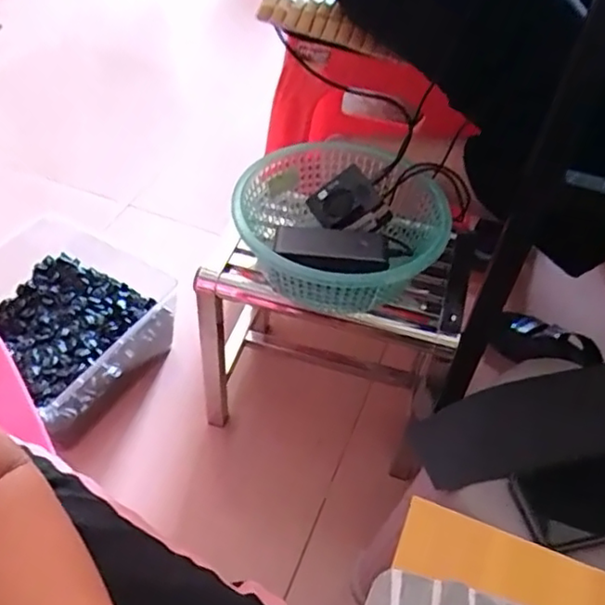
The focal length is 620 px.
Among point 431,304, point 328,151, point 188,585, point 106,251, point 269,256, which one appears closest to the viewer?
point 188,585

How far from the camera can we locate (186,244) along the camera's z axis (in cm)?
115.0

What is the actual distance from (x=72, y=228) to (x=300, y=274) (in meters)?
0.597

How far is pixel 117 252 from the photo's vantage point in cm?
103.4

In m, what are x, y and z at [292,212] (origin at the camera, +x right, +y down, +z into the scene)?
(-0.013, -0.118, 0.817)

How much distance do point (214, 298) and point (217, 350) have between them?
10.3cm

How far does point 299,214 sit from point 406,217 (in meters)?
0.139

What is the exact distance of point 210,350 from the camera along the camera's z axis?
821 millimetres

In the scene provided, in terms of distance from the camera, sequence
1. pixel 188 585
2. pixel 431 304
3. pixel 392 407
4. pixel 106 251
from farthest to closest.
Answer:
pixel 106 251, pixel 392 407, pixel 431 304, pixel 188 585

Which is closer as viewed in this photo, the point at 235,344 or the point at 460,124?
the point at 460,124

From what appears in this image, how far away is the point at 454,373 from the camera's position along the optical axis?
3.828 feet

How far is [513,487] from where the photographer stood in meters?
0.587

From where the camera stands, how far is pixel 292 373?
95.9 centimetres

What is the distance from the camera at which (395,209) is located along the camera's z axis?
80.5cm

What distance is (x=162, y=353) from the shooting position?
1.025 metres

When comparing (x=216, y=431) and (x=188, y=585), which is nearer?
(x=188, y=585)

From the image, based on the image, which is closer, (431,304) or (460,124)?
(431,304)

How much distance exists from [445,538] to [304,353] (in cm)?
61.3

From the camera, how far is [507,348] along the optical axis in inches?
43.03

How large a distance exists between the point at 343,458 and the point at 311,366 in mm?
149

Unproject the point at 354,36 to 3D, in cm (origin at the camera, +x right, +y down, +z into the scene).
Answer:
(6.9, -35.1, 81.7)

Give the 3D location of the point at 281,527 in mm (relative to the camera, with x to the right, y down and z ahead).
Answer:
(-32, 350, 967)

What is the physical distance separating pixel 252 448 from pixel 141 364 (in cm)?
22.6
